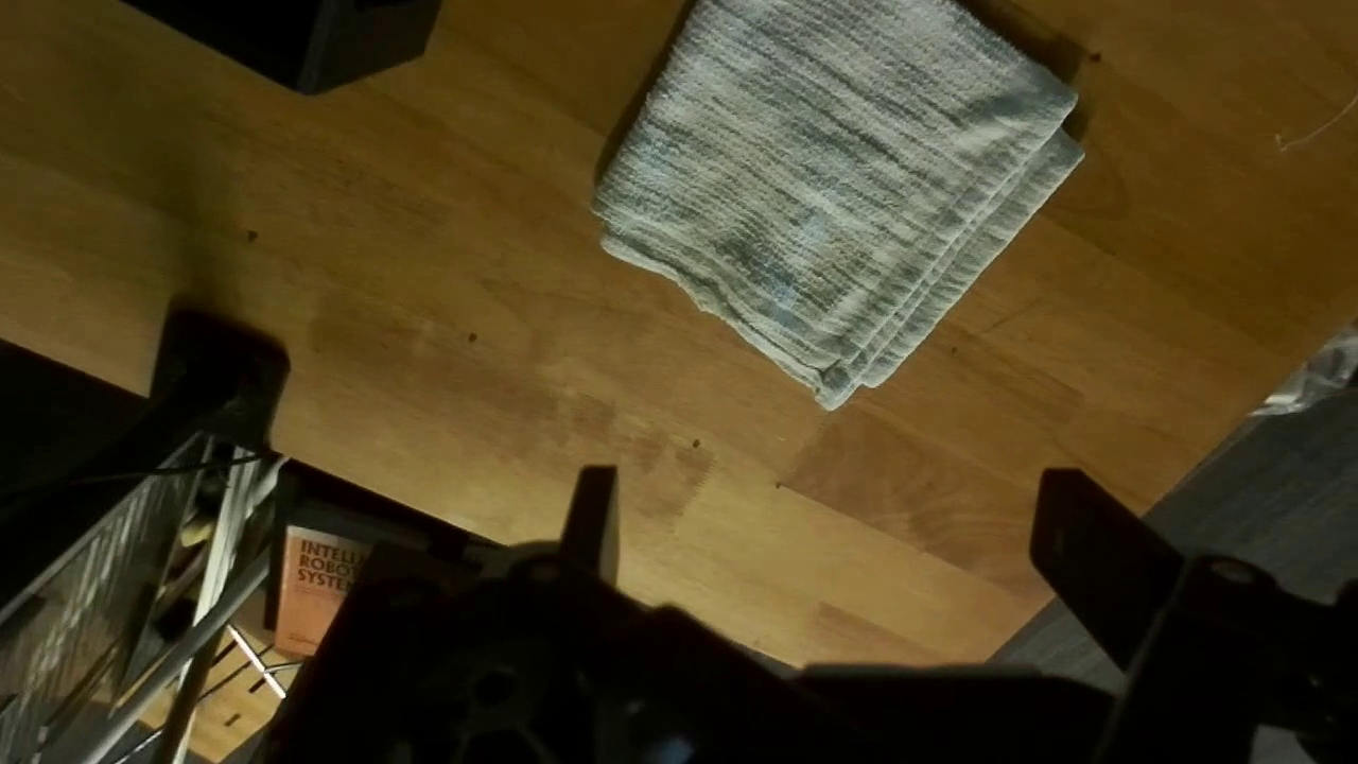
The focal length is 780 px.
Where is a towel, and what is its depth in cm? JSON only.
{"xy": [846, 152], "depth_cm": 41.3}
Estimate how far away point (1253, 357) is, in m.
0.476
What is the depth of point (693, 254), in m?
0.449
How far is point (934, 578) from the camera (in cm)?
57.6
